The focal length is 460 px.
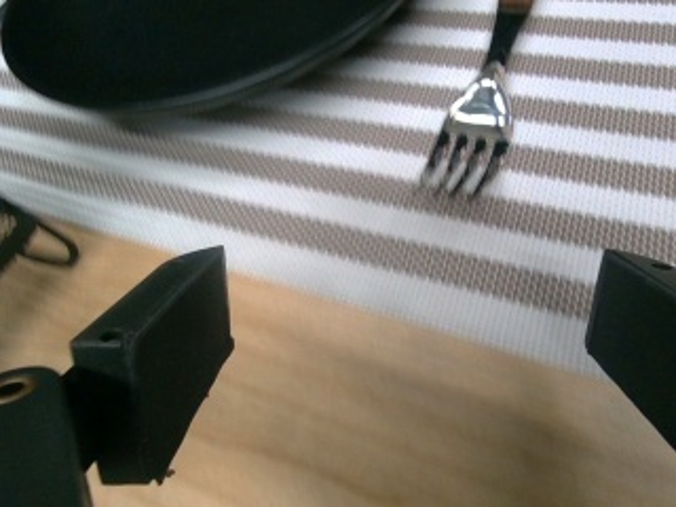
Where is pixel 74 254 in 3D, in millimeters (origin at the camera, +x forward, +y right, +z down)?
(175, -97, 0)

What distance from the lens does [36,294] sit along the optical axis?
0.173 meters

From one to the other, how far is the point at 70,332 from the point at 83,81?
4.14 inches

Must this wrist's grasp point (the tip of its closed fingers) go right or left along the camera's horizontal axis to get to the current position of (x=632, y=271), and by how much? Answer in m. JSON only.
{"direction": "right", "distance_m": 0.039}

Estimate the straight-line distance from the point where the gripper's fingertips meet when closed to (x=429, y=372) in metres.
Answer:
0.032

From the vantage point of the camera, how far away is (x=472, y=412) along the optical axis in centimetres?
11.8

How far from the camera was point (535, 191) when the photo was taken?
0.144m

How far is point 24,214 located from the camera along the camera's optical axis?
15.0 cm

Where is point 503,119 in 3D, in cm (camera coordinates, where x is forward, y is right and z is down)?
(15.7, 5.8, -4.7)

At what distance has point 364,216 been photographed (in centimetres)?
15.5

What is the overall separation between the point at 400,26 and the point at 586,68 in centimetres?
7.8

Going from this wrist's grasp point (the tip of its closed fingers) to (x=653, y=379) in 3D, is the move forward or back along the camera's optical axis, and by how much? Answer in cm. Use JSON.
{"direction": "back", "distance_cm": 3.6}

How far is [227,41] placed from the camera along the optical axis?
0.205 meters

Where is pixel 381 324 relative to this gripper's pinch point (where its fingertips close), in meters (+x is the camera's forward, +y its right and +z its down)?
(0.024, -0.002, 0.014)

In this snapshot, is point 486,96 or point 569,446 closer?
point 569,446

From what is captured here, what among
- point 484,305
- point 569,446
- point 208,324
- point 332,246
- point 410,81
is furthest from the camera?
point 410,81

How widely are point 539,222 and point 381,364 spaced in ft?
0.213

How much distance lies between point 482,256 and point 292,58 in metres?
0.093

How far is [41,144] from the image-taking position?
0.215 m

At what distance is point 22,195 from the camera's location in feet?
0.662

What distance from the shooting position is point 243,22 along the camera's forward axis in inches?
8.25

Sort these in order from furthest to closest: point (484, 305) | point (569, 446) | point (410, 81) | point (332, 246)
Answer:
point (410, 81), point (332, 246), point (484, 305), point (569, 446)

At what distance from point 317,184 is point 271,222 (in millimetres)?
22

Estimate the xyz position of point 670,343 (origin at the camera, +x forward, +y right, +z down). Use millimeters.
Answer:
(71, 54, 15)

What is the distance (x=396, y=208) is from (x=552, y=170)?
0.171 feet

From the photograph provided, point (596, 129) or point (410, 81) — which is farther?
point (410, 81)

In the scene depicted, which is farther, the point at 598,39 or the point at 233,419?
the point at 598,39
